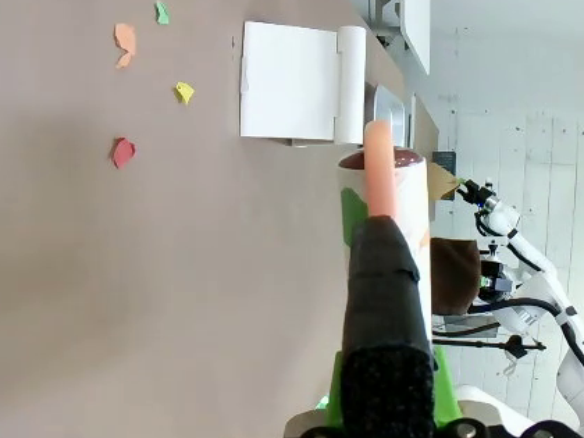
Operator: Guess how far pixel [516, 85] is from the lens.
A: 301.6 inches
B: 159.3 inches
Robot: B
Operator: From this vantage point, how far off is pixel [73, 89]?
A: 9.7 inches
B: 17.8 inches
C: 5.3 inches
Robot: A
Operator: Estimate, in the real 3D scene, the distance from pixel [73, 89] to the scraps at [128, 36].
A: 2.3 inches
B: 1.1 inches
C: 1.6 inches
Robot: A
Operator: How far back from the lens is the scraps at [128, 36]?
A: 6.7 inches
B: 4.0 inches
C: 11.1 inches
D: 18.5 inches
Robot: C
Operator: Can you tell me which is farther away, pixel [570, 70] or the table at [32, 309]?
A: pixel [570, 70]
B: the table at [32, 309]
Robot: A
